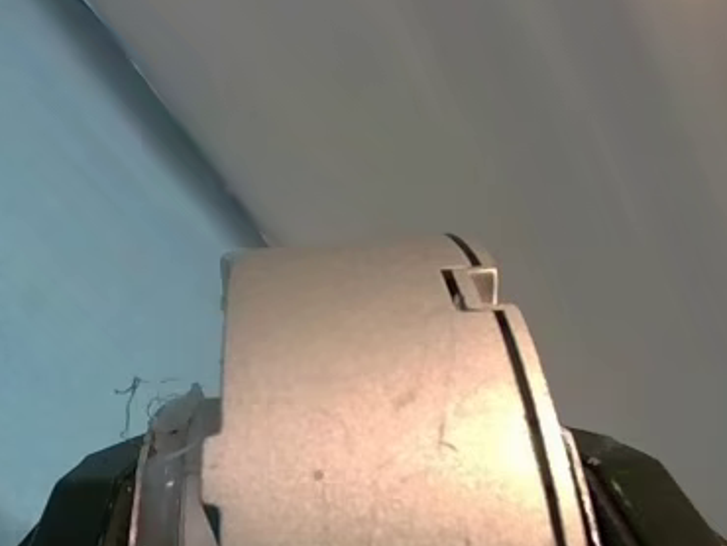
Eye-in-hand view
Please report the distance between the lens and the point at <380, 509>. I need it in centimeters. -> 6.6
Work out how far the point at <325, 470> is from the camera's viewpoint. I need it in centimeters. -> 6.7
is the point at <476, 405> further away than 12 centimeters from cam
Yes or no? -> No.
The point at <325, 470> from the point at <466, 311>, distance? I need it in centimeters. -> 2.5
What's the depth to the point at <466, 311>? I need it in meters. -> 0.083
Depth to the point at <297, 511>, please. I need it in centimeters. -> 6.5
